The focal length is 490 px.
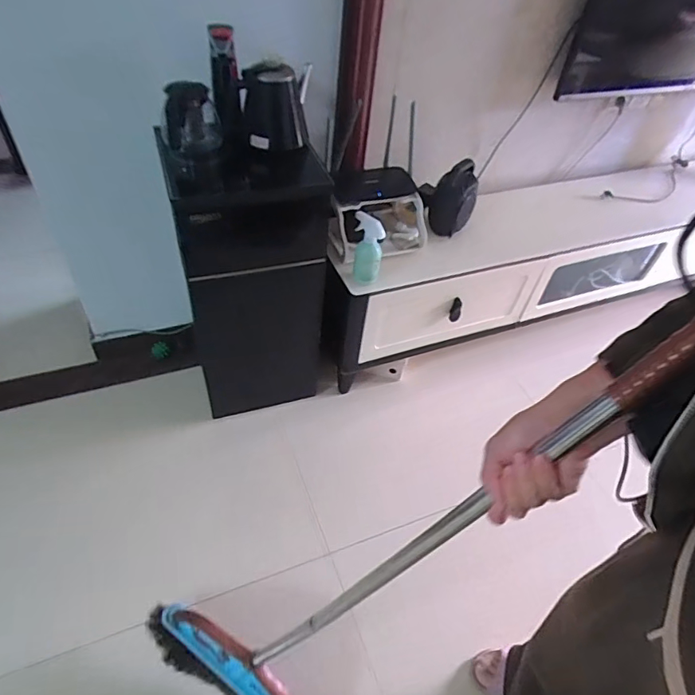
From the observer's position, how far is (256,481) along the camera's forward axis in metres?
1.439

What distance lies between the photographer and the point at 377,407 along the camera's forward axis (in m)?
1.581

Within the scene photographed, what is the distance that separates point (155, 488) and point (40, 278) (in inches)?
41.89

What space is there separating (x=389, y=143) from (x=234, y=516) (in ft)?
3.740

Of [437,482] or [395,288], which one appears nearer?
[395,288]

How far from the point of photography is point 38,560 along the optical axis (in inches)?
45.99

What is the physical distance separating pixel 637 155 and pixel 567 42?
61.8cm

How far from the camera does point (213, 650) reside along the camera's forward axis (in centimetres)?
89.5

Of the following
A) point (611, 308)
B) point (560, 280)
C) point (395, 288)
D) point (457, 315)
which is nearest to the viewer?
point (395, 288)

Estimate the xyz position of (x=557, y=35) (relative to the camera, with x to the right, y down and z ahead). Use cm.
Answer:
(60.7, -90.2, 142.1)

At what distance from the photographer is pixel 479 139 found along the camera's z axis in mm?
1489

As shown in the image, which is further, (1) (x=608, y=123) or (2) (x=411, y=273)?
(1) (x=608, y=123)

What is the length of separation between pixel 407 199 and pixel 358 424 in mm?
694

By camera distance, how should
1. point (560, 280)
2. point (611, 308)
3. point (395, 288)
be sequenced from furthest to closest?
point (611, 308)
point (560, 280)
point (395, 288)

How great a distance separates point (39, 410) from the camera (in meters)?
1.396

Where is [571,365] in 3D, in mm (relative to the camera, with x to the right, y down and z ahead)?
(832, 66, 1822)

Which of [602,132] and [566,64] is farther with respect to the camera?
[602,132]

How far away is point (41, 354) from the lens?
1.574 meters

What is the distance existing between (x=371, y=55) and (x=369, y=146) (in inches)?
8.53

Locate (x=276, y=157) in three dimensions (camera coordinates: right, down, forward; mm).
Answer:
(-153, -409, 1057)

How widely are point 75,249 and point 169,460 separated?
61.4cm

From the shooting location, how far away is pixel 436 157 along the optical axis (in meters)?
1.448

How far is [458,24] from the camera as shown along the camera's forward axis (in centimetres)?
126.2
